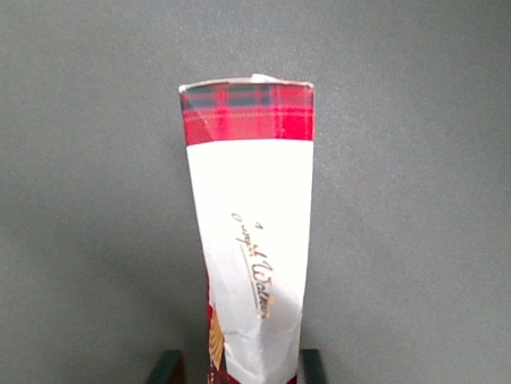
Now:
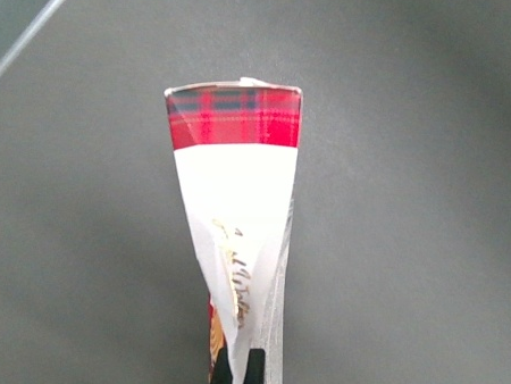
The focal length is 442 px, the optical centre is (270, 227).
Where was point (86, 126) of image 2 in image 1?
[19, 103]
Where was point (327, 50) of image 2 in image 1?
out of view
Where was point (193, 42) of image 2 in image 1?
out of view
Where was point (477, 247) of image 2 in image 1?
out of view
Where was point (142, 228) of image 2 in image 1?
[98, 251]
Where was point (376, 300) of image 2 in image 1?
[432, 355]
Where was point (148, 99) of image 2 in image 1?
[108, 64]
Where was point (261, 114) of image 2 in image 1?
moved
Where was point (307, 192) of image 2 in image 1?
[335, 200]
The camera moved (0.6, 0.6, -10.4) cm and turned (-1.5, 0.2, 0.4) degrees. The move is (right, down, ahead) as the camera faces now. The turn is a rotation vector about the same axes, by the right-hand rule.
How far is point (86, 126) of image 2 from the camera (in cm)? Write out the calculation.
Match in image 1: (19, 103)
Lens distortion: small
With the camera's turn undone = (19, 103) rotated by (1.5, -0.2, -0.4) degrees = (14, 92)
Shift in x = 14 - 86 = -72 px
Pixels from centre = 14 - 270 = -256 px
Depth = (focal length * move right - pixels from centre * move ahead) / shift = (442 * 0.6 - (-256) * (-10.4)) / (-72) = (265.2 - 2662.4) / (-72) = -2397.2 / (-72) = 33.3 cm
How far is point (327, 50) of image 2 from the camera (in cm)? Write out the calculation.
Match in image 1: out of view, so can't triangulate
Depth by eye: about 33.3 cm
